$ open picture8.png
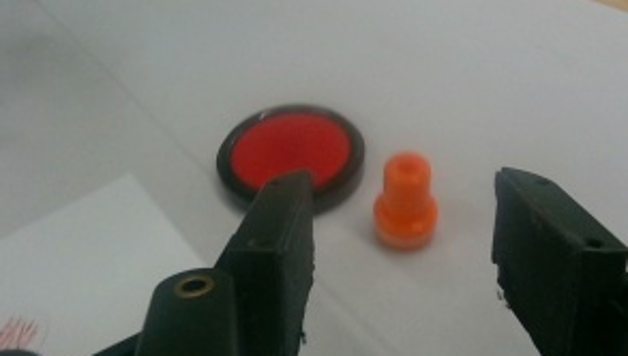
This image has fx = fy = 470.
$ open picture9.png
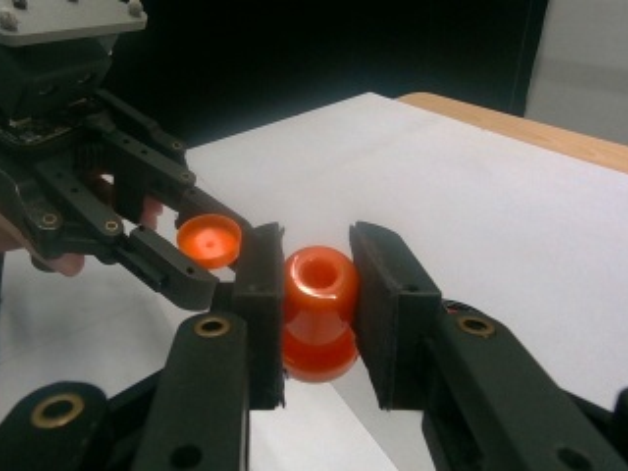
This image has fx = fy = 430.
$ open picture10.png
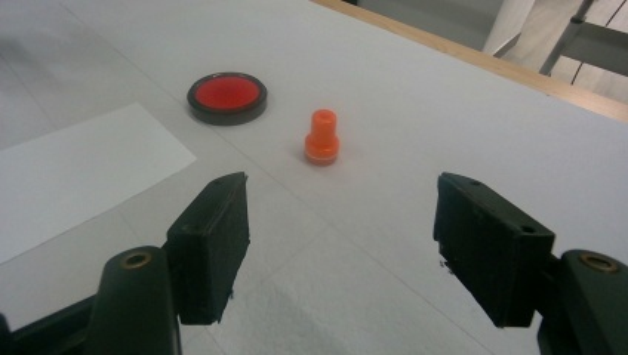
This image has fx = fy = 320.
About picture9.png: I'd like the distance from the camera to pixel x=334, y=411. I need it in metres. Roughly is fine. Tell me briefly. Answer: Roughly 0.22 m from the viewpoint.
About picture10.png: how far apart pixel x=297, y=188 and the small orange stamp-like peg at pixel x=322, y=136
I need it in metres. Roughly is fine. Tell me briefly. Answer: It's about 0.04 m.
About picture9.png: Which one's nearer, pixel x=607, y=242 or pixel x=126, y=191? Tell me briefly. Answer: Pixel x=126, y=191 is closer to the camera.
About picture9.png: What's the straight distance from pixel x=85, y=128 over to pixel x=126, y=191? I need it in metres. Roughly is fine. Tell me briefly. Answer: I get 0.04 m.
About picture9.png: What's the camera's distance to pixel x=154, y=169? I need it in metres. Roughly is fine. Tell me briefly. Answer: About 0.19 m from the camera.
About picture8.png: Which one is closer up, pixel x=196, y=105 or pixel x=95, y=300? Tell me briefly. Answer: Pixel x=95, y=300 is nearer.
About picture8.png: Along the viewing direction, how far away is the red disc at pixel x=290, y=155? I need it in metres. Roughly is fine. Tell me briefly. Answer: 0.22 m, roughly.
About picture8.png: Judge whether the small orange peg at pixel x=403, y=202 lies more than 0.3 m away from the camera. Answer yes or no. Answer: No
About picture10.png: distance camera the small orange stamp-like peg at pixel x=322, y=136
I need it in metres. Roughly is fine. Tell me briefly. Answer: The small orange stamp-like peg at pixel x=322, y=136 sits about 0.23 m away.
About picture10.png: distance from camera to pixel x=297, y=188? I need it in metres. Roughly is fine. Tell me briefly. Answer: Somewhere near 0.23 m.
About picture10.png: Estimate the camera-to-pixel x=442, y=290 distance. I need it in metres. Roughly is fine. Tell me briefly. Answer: It's 0.18 m away.
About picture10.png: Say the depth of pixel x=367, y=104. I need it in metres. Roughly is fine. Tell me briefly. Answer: I'd say 0.31 m.
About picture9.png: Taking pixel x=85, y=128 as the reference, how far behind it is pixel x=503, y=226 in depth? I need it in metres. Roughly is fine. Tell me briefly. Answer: Roughly 0.15 m farther from the camera.
